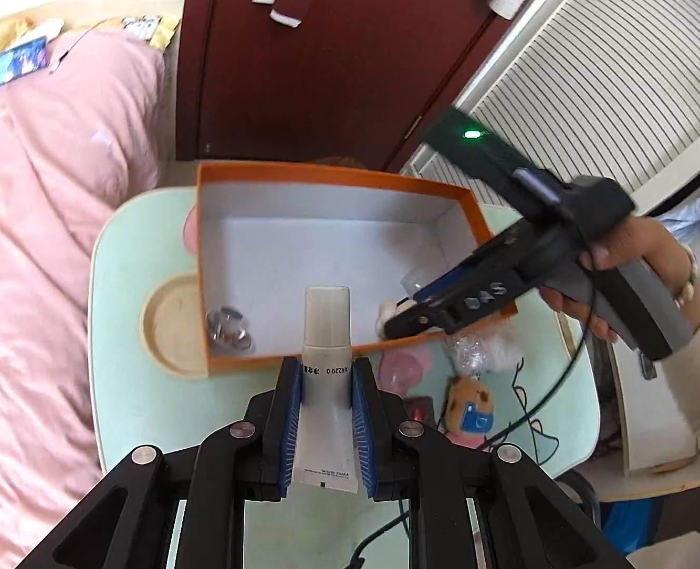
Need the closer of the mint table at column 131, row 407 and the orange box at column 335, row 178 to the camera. The mint table
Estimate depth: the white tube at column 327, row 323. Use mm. 111 millimeters
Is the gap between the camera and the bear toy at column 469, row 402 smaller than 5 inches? No
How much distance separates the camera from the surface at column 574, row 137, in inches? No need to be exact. 22 inches
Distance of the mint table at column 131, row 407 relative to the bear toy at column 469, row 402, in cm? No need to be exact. 26 centimeters
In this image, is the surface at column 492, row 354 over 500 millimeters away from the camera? No
